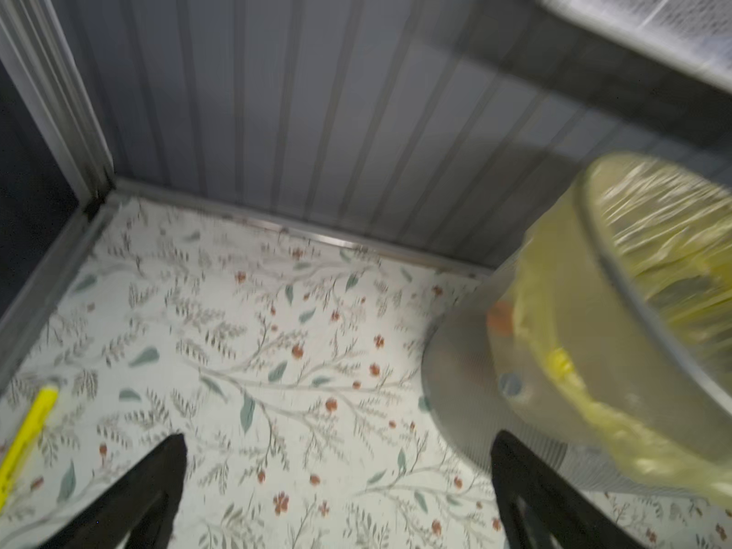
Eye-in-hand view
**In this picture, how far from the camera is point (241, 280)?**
~16.3 inches

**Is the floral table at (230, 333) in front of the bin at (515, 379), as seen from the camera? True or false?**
false

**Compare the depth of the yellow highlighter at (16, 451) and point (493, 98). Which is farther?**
point (493, 98)

